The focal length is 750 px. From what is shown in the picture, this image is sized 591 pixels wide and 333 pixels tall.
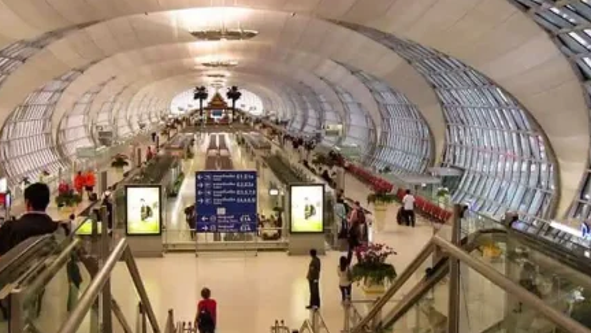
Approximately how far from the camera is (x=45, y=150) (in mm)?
62206

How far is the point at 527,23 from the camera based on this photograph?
25962mm

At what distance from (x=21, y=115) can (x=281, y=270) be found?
134 feet

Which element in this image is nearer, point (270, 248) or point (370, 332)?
point (370, 332)

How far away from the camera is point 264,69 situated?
7443 cm

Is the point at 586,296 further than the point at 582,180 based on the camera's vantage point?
No

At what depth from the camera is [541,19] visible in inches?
1030

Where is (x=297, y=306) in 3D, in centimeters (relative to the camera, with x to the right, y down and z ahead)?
(3, 273, 1480)

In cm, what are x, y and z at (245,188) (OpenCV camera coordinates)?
(-129, 56, 1915)

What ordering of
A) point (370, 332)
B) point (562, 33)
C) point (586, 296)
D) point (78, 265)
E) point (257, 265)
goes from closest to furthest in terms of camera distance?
point (586, 296)
point (78, 265)
point (370, 332)
point (257, 265)
point (562, 33)

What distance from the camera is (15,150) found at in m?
54.1

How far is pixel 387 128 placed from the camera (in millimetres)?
62617

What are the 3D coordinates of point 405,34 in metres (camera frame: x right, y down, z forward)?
(4.48, -5.37, 30.50)

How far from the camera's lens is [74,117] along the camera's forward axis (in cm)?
7078

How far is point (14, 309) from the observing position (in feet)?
8.75

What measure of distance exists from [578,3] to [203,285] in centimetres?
1442

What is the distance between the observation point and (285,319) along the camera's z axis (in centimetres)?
1399

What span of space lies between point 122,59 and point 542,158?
33.8 meters

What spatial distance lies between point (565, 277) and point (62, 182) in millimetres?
27890

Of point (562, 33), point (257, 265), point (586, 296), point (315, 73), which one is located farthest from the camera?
point (315, 73)

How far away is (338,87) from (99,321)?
6281cm

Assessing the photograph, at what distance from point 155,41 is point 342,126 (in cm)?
3472
